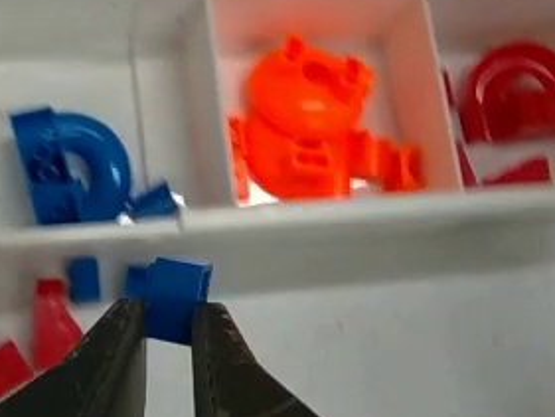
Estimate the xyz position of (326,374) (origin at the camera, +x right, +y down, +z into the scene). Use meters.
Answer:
(0.019, 0.064, 0.298)

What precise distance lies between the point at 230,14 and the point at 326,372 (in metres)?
0.141

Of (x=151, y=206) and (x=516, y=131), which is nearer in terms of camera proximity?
(x=151, y=206)

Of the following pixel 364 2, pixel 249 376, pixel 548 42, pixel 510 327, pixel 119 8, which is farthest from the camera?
pixel 548 42

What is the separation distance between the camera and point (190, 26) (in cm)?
29.4

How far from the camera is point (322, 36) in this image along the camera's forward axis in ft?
1.048

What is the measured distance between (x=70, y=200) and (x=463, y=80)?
7.06 inches

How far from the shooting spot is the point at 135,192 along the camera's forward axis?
0.949ft

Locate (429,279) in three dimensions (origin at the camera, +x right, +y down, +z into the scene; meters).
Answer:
(0.061, 0.029, 0.320)

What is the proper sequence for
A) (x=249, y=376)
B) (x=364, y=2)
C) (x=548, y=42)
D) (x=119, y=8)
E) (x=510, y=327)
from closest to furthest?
(x=249, y=376), (x=119, y=8), (x=364, y=2), (x=510, y=327), (x=548, y=42)

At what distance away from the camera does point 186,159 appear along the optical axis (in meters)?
0.298

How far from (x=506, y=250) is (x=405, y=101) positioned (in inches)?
3.04

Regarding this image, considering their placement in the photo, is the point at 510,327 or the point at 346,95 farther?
the point at 510,327

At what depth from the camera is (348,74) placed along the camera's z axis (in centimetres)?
29.9

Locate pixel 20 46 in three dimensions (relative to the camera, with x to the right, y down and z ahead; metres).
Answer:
(-0.097, -0.061, 0.286)

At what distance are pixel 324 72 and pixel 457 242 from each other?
0.090 meters

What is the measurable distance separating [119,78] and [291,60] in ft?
0.221

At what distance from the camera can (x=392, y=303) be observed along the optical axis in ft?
1.027

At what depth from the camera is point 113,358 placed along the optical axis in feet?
0.354

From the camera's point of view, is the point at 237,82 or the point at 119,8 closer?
the point at 119,8

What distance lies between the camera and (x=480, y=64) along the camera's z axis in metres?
0.333

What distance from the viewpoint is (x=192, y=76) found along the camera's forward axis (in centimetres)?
29.9

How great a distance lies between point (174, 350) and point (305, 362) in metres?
0.051
